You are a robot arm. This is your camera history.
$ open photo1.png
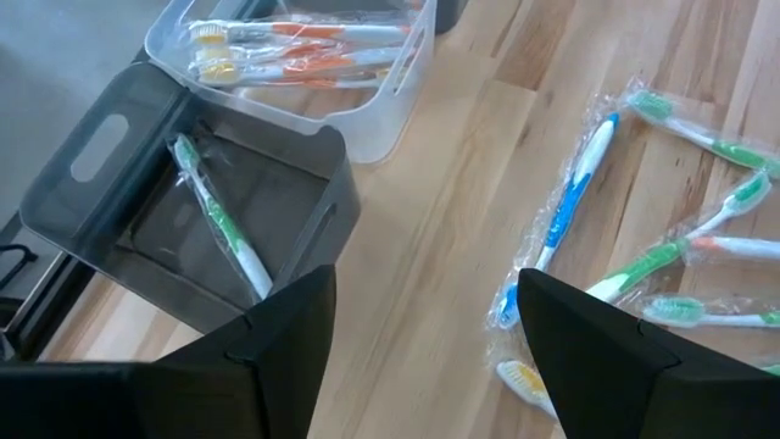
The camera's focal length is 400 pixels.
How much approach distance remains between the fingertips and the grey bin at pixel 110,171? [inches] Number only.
8
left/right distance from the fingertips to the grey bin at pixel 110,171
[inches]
left 9
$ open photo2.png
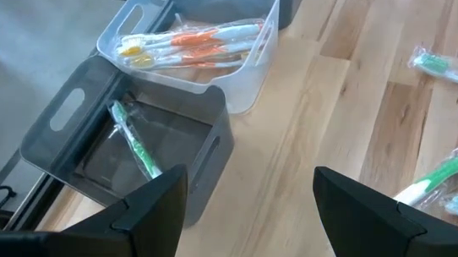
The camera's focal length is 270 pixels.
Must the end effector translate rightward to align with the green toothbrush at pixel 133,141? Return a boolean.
False
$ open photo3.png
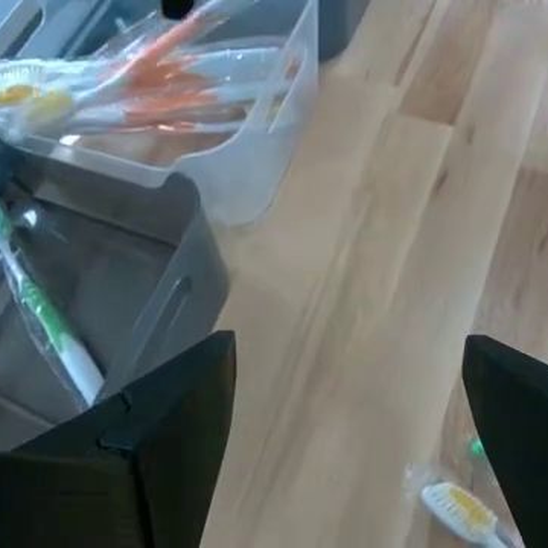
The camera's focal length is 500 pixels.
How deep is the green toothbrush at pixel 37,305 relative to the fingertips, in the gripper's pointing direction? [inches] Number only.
6
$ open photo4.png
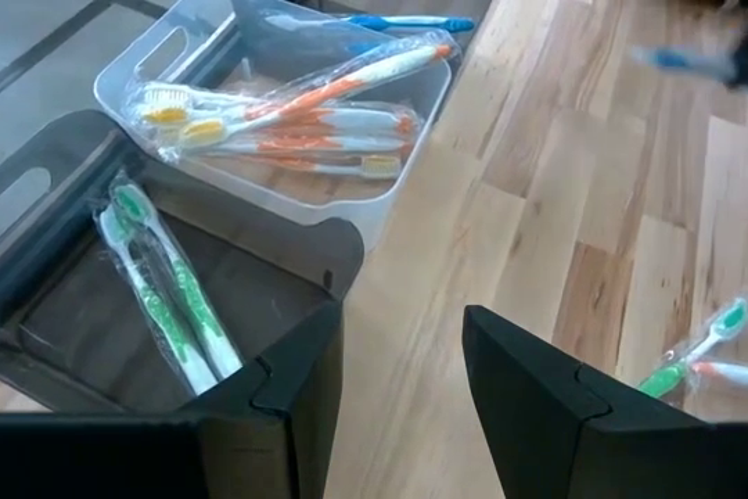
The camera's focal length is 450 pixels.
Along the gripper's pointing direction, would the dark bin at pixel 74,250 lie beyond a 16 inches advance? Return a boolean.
False
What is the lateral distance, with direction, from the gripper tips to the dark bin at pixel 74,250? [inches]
left 8
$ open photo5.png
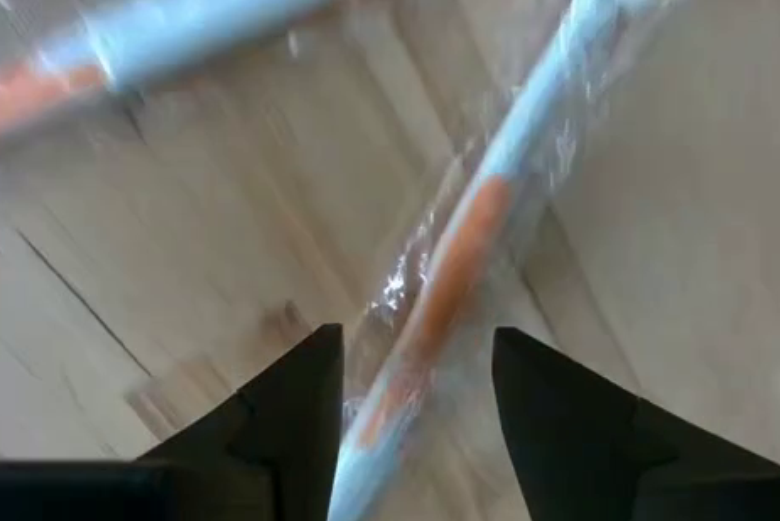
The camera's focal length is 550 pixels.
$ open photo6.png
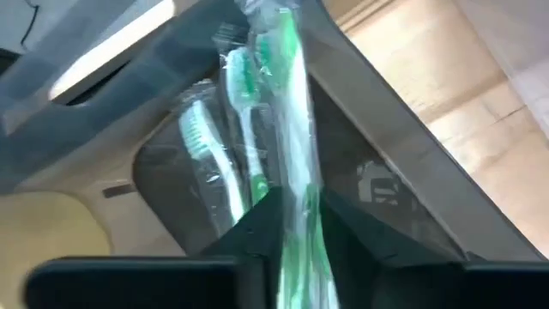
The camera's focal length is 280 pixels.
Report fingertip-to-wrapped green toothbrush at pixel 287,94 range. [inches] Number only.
2
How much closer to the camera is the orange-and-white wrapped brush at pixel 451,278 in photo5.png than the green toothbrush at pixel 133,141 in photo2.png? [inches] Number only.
8
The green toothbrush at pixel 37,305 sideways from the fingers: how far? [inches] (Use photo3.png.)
left 7
